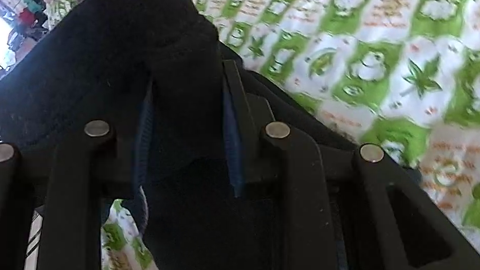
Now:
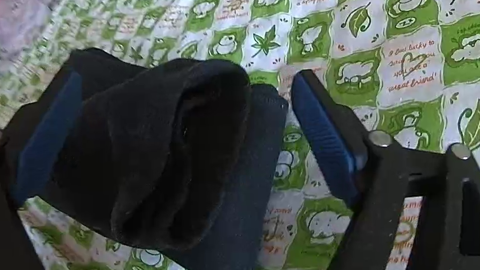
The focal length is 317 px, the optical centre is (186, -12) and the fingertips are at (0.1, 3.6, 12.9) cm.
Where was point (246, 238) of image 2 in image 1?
out of view
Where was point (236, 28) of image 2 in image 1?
[387, 44]
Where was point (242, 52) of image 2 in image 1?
[389, 83]
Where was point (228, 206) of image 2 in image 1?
out of view
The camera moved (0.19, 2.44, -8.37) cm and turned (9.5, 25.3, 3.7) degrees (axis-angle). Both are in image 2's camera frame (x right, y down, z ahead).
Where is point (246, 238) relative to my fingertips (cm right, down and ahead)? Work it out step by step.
In image 1: out of view, so can't triangulate
Depth by eye ≈ 12.8 cm
Right of the camera ≈ 3.2 cm
Down from the camera ≈ 13.4 cm
Offset = (right, down, depth) - fingertips = (3.2, 13.4, 12.8) - (0.1, 3.6, 12.9) = (3.1, 9.8, -0.1) cm
Between the fingers? no
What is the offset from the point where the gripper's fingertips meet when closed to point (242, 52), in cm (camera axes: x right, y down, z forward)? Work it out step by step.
In image 1: (389, 83)
Lens distortion: too large to triangulate
Depth by eye ≈ 26.2 cm
Right of the camera = (x - centre x) × depth / focal length = (242 - 186) × 26.2 / 317 = 4.6 cm
Down from the camera = (y - centre y) × depth / focal length = (52 - (-12)) × 26.2 / 317 = 5.3 cm
Offset = (right, down, depth) - fingertips = (4.6, 5.3, 26.2) - (0.1, 3.6, 12.9) = (4.5, 1.7, 13.3) cm
Between the fingers? no
